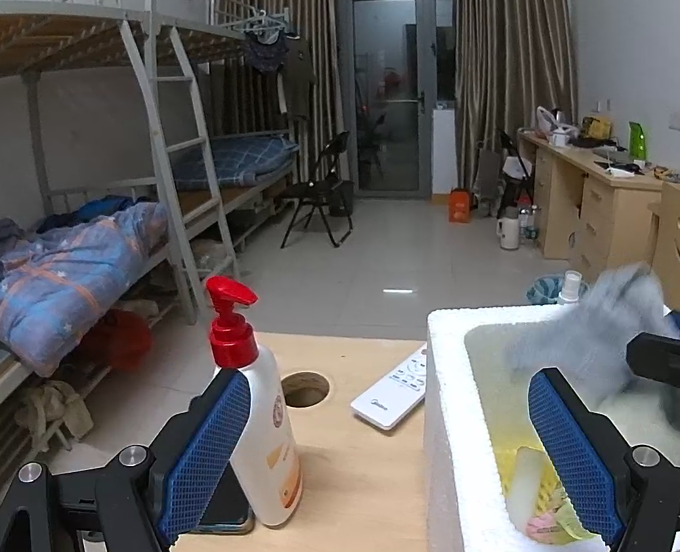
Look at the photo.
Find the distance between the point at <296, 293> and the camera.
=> 222.4 cm
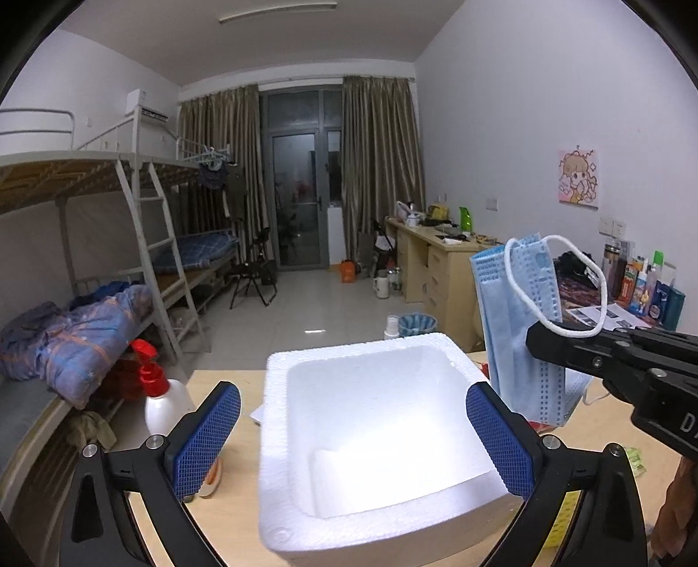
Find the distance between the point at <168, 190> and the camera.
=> 290.4 cm
